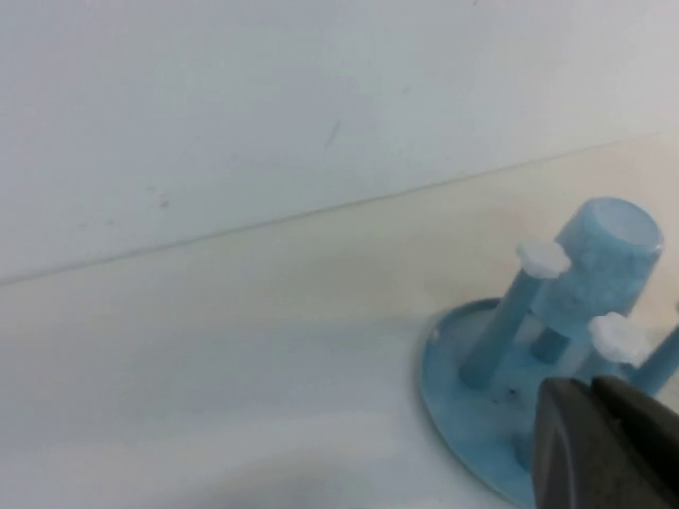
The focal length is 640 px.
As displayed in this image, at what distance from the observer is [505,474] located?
44.8cm

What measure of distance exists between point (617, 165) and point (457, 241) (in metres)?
0.284

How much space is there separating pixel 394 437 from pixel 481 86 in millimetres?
340

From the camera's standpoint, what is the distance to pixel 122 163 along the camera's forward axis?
1.588 ft

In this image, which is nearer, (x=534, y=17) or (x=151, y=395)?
(x=151, y=395)

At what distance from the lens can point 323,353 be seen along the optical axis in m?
0.515

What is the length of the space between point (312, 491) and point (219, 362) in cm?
12.6

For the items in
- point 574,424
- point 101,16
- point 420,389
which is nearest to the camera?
point 574,424

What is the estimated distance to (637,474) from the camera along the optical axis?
0.079 metres

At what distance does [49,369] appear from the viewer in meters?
0.476

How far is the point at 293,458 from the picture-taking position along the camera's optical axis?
1.466 ft

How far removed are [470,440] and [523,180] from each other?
0.369 meters

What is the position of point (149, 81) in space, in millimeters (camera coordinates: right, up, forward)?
(-128, 125, 443)

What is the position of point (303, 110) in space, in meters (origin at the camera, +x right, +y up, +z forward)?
(-0.026, 0.125, 0.527)

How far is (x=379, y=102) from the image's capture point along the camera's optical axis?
1.838 feet

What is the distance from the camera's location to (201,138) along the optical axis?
500mm

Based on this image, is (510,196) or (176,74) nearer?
(176,74)
